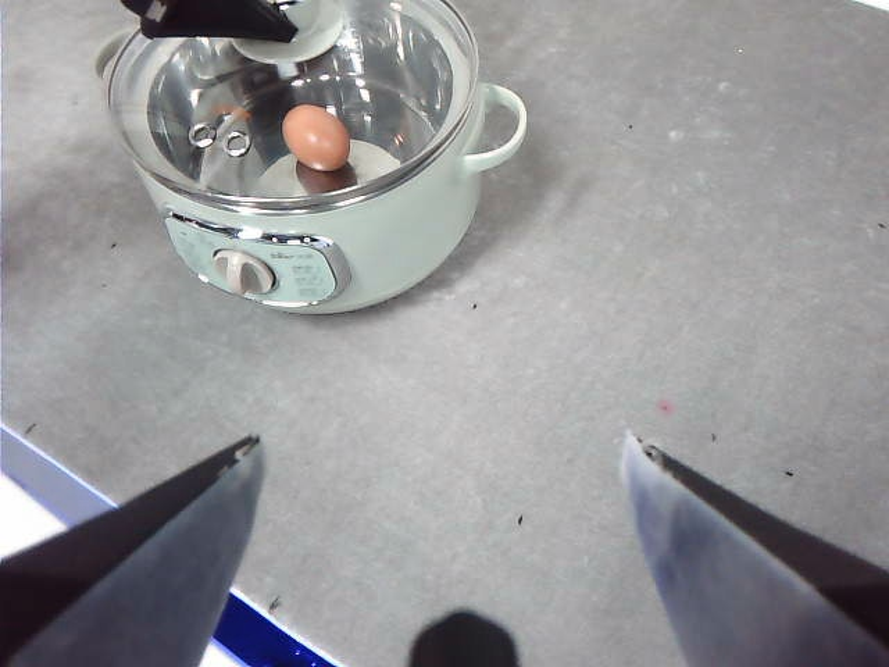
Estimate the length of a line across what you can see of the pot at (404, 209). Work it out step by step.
Actual size ~ 23.3 cm
Edges: (131, 157), (510, 157)
Size in the image = 510 - 131 = 379 px
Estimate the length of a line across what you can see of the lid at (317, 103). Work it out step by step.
Actual size ~ 22.5 cm
Edges: (125, 140), (475, 74)
Size in the image = sqrt((475 - 125)**2 + (140 - 74)**2) = 356 px
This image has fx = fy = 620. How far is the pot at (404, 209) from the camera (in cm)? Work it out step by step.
Distance from the camera = focal length * actual size / size in the image = 620 * 23.3 / 379 = 38.1 cm
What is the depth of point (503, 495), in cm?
41.8
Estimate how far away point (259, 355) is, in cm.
46.6
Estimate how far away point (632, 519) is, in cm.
41.2
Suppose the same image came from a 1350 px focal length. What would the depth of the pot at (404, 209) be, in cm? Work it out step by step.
Distance from the camera = focal length * actual size / size in the image = 1350 * 23.3 / 379 = 83.0 cm
